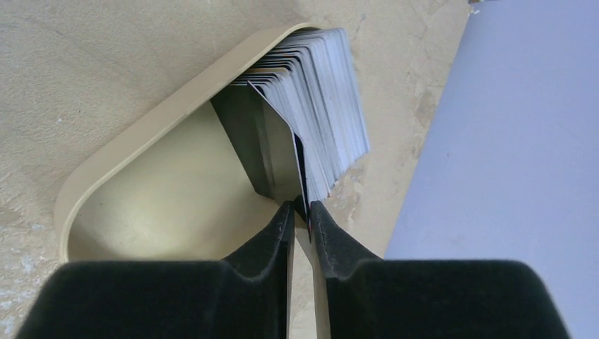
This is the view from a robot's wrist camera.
- Looking at this photo, what's the depth of the spot at 94,199 in inches?
= 6.1
- what depth is the spot at 427,296 at
[inches]
= 1.2
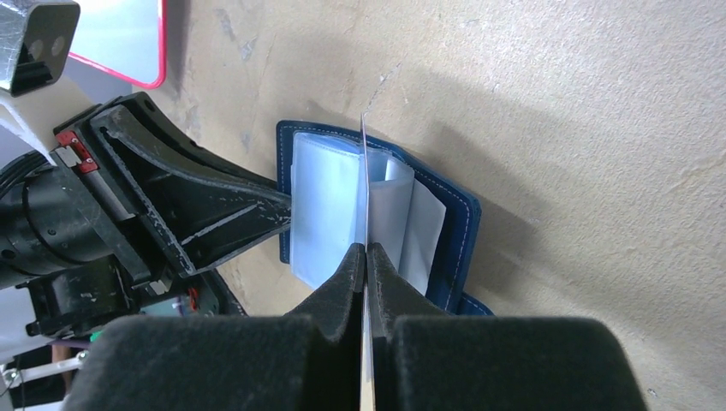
- Looking at this photo, what's the depth of the spot at 90,312 in inches?
= 14.1
- what depth is the spot at 208,310 at
[inches]
= 16.8
